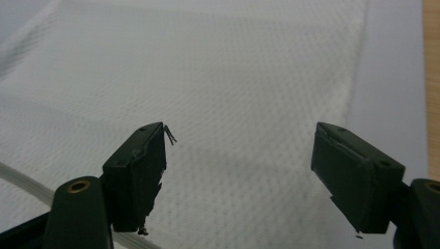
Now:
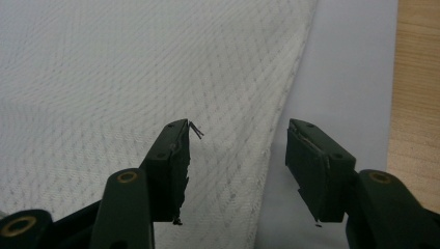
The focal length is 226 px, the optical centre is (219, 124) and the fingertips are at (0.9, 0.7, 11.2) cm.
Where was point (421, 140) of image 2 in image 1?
out of view
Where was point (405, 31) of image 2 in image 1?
[431, 86]
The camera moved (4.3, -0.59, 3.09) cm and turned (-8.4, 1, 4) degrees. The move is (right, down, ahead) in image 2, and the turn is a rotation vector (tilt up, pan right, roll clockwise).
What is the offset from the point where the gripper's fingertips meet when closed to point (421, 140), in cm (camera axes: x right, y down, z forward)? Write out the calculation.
In image 1: out of view, so can't triangulate
Depth by eye ≈ 13.1 cm
Right of the camera = (x − centre x) × depth / focal length = (421 − 219) × 13.1 / 226 = 11.7 cm
Down from the camera = (y − centre y) × depth / focal length = (140 − 124) × 13.1 / 226 = 0.9 cm
From the fingertips = (right, down, depth) − fingertips = (11.7, 0.9, 13.1) − (0.9, 0.7, 11.2) = (10.8, 0.2, 1.9) cm
Between the fingers? no
